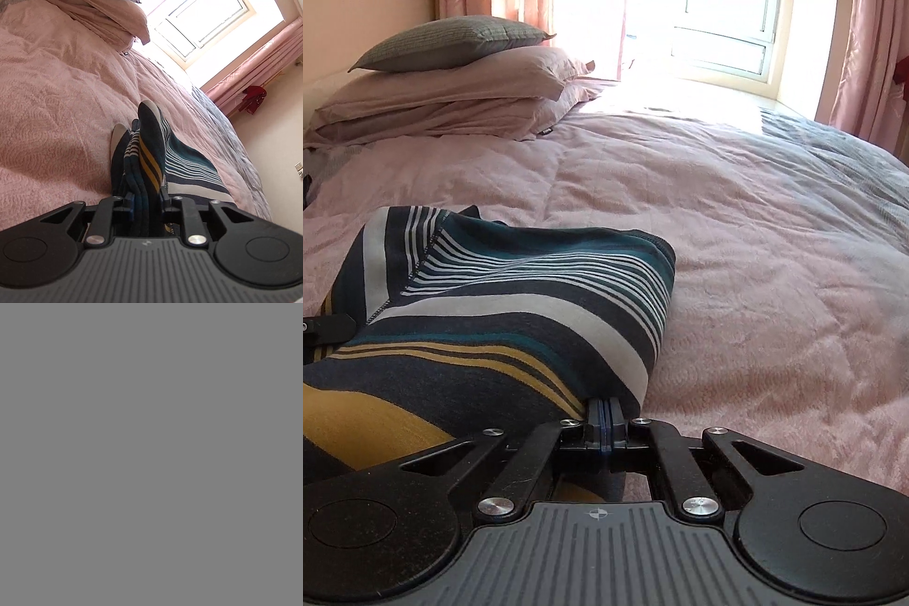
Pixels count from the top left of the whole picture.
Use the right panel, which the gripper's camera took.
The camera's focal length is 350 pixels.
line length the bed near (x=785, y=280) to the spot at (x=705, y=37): 2504 mm
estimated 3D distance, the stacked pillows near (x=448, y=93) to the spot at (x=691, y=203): 628 mm
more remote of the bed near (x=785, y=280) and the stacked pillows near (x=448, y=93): the stacked pillows
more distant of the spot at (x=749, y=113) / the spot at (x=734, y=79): the spot at (x=734, y=79)
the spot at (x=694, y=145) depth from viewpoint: 598 mm
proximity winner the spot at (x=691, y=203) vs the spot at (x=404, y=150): the spot at (x=691, y=203)
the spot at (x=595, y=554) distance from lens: 44 mm
